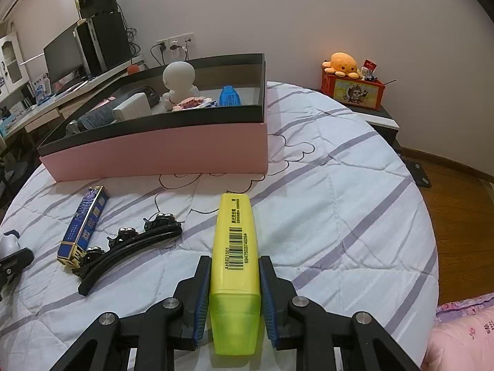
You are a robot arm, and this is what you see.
select one, left or right: which side of the highlighter at (234,298) is the box at (75,243) on in the picture?
[1] left
[2] right
Answer:
[1] left
In terms of width, is the highlighter at (234,298) smaller than 1.1 centimeters?
[1] Yes
[2] No
Answer:
[2] No
If the highlighter at (234,298) were pushed to the box at (75,243), would it move closer to the viewer or farther from the viewer?
[1] farther
[2] closer
Answer:
[1] farther
